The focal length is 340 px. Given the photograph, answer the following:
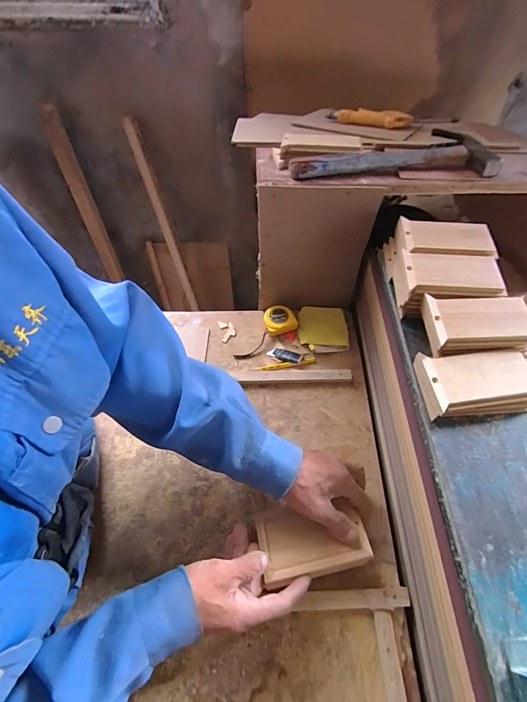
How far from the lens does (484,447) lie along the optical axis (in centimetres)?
34.9

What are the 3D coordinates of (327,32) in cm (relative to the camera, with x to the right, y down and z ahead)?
(15.8, -76.4, 85.8)

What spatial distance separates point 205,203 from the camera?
3.975ft

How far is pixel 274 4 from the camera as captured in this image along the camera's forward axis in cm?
84.9

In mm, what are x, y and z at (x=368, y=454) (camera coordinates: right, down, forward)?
(163, 161, 510)

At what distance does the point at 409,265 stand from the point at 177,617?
45.4 cm

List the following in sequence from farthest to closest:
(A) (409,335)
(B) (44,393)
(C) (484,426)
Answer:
(A) (409,335) → (C) (484,426) → (B) (44,393)

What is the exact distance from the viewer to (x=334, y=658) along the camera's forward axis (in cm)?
37.3

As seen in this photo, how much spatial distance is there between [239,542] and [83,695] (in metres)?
0.19

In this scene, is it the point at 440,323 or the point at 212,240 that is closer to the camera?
the point at 440,323

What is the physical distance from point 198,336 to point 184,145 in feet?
2.37

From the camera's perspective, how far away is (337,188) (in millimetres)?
488

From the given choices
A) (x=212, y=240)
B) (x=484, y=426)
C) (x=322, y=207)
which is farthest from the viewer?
(x=212, y=240)

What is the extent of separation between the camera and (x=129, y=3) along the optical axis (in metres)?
0.85

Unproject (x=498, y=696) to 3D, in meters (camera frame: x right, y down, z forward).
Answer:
(0.182, 0.268, 0.240)

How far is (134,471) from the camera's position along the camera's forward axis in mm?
506

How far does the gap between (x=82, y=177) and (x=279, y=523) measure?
3.977ft

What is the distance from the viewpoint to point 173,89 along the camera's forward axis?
966 millimetres

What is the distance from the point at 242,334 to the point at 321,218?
0.25m

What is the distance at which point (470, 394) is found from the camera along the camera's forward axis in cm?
35.1

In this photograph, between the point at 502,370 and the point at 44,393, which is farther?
the point at 502,370

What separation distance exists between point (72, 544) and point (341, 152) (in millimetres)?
603

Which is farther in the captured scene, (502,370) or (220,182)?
(220,182)
